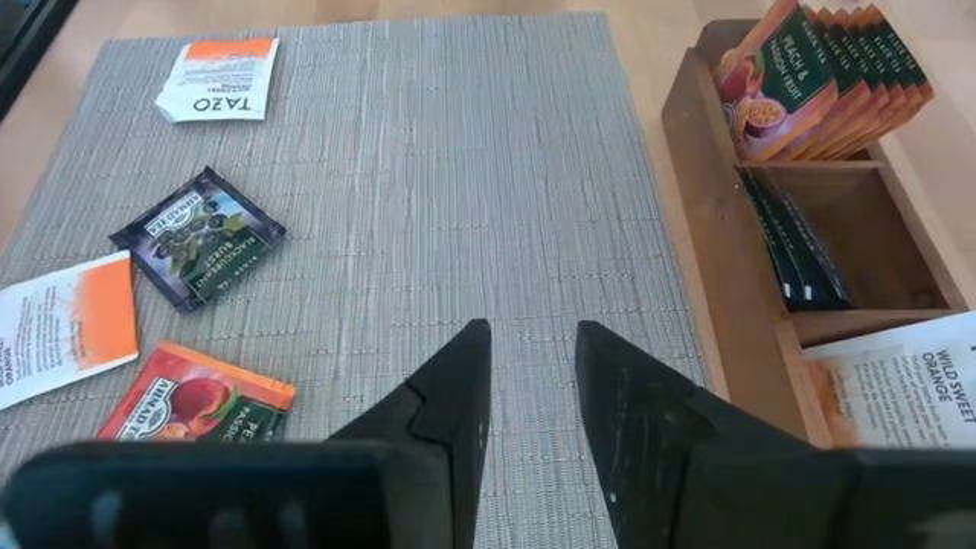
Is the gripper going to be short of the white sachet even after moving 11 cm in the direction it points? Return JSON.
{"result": false}
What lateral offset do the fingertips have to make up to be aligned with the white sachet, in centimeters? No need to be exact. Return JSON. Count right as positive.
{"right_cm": 15}
